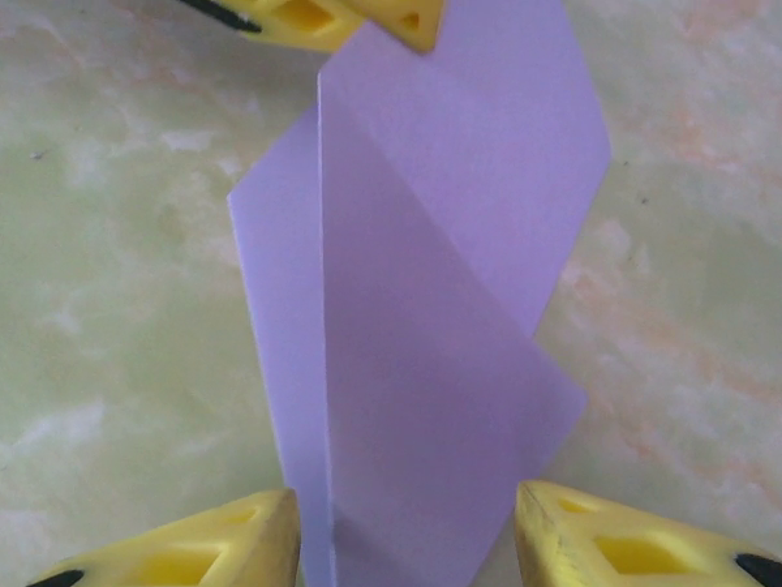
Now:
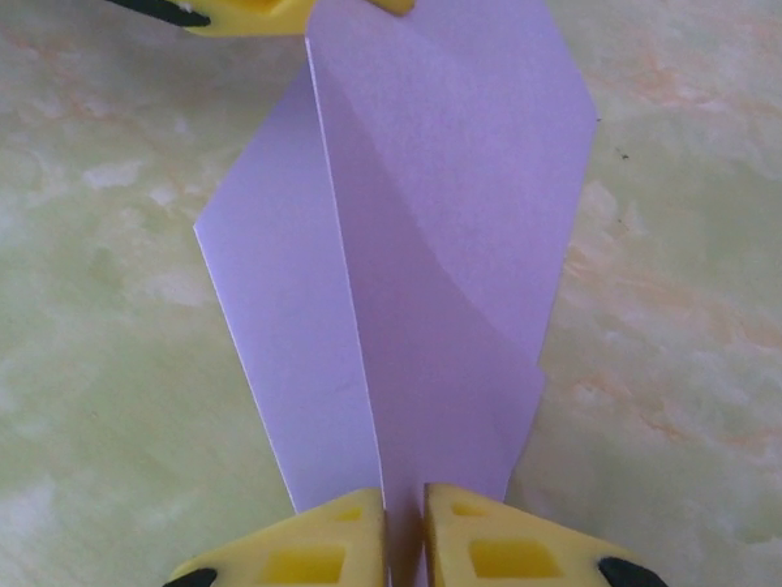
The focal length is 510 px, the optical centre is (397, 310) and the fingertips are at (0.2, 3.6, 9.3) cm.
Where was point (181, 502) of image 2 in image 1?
[214, 439]
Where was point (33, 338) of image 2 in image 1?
[101, 274]
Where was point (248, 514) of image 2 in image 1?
[269, 459]
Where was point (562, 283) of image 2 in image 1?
[568, 305]
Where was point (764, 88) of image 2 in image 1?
[780, 159]
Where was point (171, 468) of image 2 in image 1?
[208, 408]
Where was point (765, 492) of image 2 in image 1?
[716, 519]
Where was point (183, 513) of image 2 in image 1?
[214, 448]
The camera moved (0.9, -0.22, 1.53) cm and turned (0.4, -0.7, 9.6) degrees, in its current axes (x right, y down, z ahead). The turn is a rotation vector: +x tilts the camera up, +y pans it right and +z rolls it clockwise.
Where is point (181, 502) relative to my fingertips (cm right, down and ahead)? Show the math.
Match in image 1: (214, 439)
Lens distortion: small
With the camera's turn undone = (214, 439) rotated by (-0.4, 0.7, -9.6) degrees = (245, 470)
Shift in x = 245 − 181 = 64 px
Pixels from centre = 245 − 397 = -152 px
Depth = (focal length × move right − pixels from centre × move ahead) ÷ shift = (510 × 0.9 − (-152) × 1.53) ÷ 64 = (459 − (-232.56)) ÷ 64 = 691.56 ÷ 64 = 10.8 cm
Right of the camera = (x − centre x) × depth ÷ focal length = (181 − 397) × 10.8 ÷ 510 = -4.6 cm
Down from the camera = (y − centre y) × depth ÷ focal length = (502 − 310) × 10.8 ÷ 510 = 4.1 cm
From the fingertips = (right, down, depth) − fingertips = (-4.6, 4.1, 10.8) − (0.2, 3.6, 9.3) = (-4.8, 0.5, 1.5) cm
Would the fingertips close on that exact spot? maybe
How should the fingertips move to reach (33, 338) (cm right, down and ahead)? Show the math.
Match in image 1: (101, 274)
Lens distortion: small
With the camera's turn undone = (101, 274) rotated by (-0.4, 0.7, -9.6) degrees = (108, 327)
Shift in x = 108 − 33 = 75 px
Pixels from centre = 108 − 397 = -289 px
Depth = (focal length × move right − pixels from centre × move ahead) ÷ shift = (510 × 0.9 − (-289) × 1.53) ÷ 75 = (459 − (-442.17)) ÷ 75 = 901.17 ÷ 75 = 12.0 cm
Right of the camera = (x − centre x) × depth ÷ focal length = (33 − 397) × 12.0 ÷ 510 = -8.6 cm
Down from the camera = (y − centre y) × depth ÷ focal length = (338 − 310) × 12.0 ÷ 510 = 0.7 cm
From the fingertips = (right, down, depth) − fingertips = (-8.6, 0.7, 12.0) − (0.2, 3.6, 9.3) = (-8.8, -2.9, 2.7) cm
Would the fingertips close on that exact spot? no
